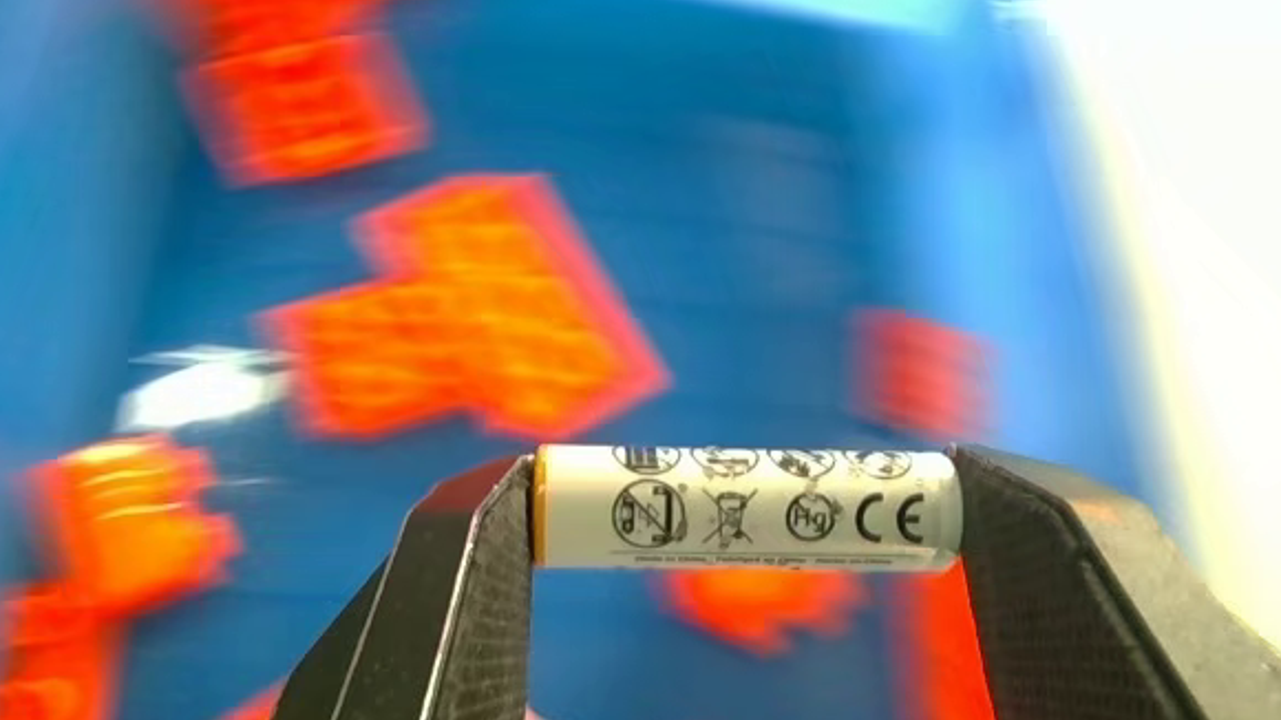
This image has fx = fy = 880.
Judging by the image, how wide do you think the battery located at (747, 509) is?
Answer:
1.3 centimeters
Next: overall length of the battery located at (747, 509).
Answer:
4.8 centimeters
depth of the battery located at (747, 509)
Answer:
9.5 centimeters
